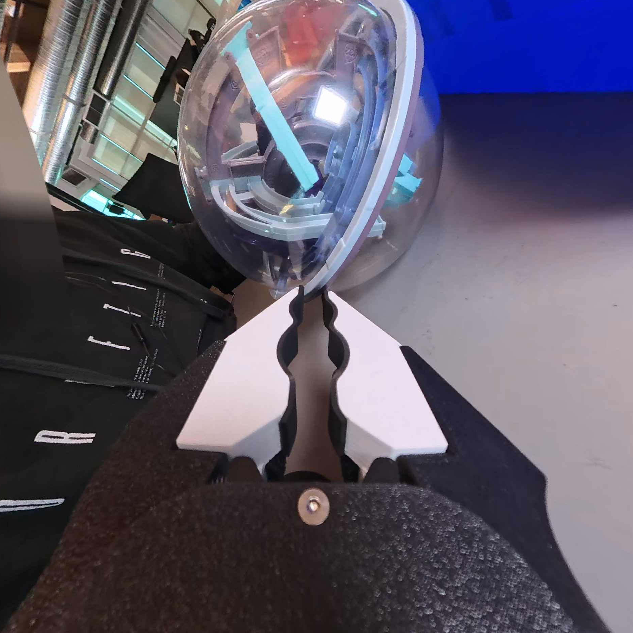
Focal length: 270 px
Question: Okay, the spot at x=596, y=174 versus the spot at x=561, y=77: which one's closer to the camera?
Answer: spot at x=596, y=174

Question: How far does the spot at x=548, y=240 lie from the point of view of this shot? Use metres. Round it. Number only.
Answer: 0.13

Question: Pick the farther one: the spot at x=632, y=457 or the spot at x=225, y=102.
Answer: spot at x=225, y=102

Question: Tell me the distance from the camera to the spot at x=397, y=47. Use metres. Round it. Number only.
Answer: 0.11

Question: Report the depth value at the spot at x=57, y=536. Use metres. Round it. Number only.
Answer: 0.20

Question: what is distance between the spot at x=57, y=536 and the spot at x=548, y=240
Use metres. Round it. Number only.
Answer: 0.37

